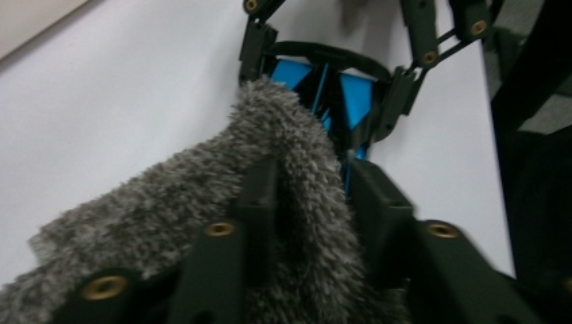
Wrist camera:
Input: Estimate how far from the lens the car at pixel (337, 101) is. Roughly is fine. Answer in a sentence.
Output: The z-distance from the camera to the car at pixel (337, 101) is 6 inches.
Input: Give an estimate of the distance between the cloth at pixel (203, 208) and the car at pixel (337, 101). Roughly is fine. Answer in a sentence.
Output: Taking depth into account, the cloth at pixel (203, 208) and the car at pixel (337, 101) are 3 inches apart.
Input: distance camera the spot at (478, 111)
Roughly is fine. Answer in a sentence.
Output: From the lens, the spot at (478, 111) is about 7 inches away.
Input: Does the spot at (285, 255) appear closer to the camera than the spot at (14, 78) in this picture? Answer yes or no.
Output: yes
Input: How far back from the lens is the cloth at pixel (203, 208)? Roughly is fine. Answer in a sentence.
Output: Along the camera's viewing axis, the cloth at pixel (203, 208) is 4 inches out.
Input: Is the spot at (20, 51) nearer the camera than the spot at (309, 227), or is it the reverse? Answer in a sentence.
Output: Of the spot at (20, 51) and the spot at (309, 227), the lower depth value goes to the spot at (309, 227).
